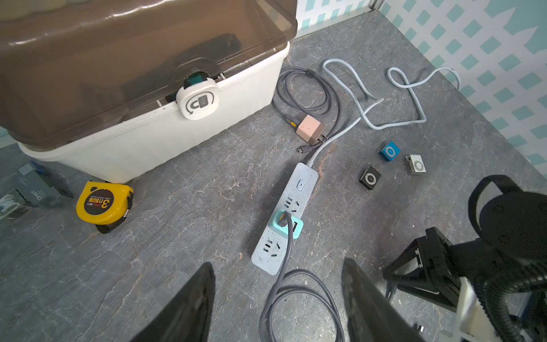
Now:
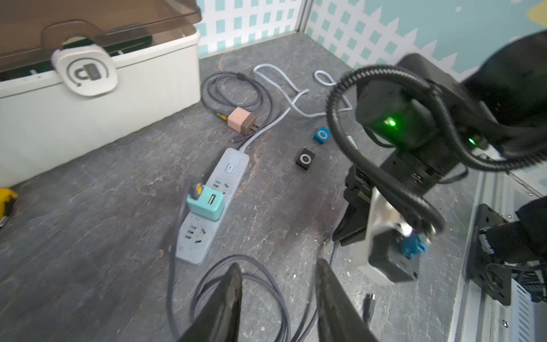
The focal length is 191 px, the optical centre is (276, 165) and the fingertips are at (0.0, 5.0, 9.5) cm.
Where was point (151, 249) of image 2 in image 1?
[232, 251]
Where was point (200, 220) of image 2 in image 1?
[276, 235]
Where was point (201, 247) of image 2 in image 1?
[277, 261]
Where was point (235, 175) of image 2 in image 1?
[305, 193]
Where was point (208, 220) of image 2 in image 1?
[282, 236]
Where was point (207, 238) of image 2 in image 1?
[281, 253]
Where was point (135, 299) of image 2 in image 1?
[223, 291]
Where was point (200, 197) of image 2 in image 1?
[286, 225]
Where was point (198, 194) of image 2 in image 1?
[284, 222]
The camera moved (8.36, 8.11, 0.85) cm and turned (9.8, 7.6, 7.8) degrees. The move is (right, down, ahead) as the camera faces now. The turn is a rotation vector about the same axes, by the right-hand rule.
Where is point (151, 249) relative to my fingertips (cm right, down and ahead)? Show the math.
Same point in image 1: (232, 251)
Lens distortion: small
Without the rotation = (232, 251) rotated by (-9.8, -7.6, -7.8) degrees = (215, 307)
Shift in x = 215 − 151 = 64 px
Pixels from centre = 215 − 276 = -61 px
Depth = (focal length × move right − pixels from centre × move ahead) / shift = (191 × 8.36 − (-61) × 0.85) / 64 = (1596.76 − (-51.85)) / 64 = 1648.61 / 64 = 25.8 cm
Right of the camera ≈ -16.9 cm
Down from the camera ≈ 10.6 cm
From the fingertips = (right, down, depth) − fingertips = (-16.9, 10.6, 25.8) − (0.0, 5.0, 9.5) = (-16.9, 5.6, 16.3) cm
Would the fingertips close on that exact spot? no
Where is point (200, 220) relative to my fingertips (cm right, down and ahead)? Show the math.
Same point in image 1: (276, 235)
Lens distortion: small
Without the rotation = (276, 235) rotated by (-9.8, -7.6, -7.8) degrees = (262, 277)
Shift in x = 262 − 200 = 62 px
Pixels from centre = 262 − 276 = -14 px
Depth = (focal length × move right − pixels from centre × move ahead) / shift = (191 × 8.36 − (-14) × 0.85) / 62 = (1596.76 − (-11.9)) / 62 = 1608.66 / 62 = 25.9 cm
Right of the camera ≈ -10.3 cm
Down from the camera ≈ 7.0 cm
From the fingertips = (right, down, depth) − fingertips = (-10.3, 7.0, 25.9) − (0.0, 5.0, 9.5) = (-10.3, 2.0, 16.4) cm
Would the fingertips close on that exact spot? no
